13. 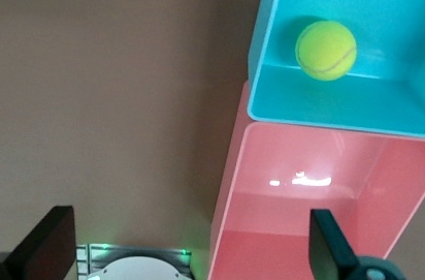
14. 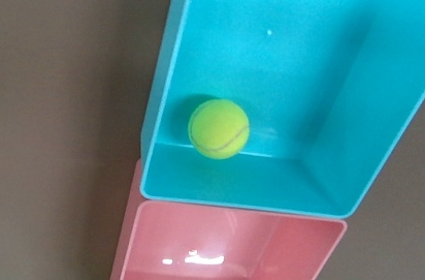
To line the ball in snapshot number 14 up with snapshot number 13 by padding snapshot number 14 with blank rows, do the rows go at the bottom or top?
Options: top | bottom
bottom
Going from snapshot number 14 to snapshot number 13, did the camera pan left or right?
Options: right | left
left
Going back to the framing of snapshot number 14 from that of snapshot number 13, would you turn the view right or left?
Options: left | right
right
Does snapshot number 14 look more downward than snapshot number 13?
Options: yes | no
no
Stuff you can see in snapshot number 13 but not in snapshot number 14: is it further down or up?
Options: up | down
down
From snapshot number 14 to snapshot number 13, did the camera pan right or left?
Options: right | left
left
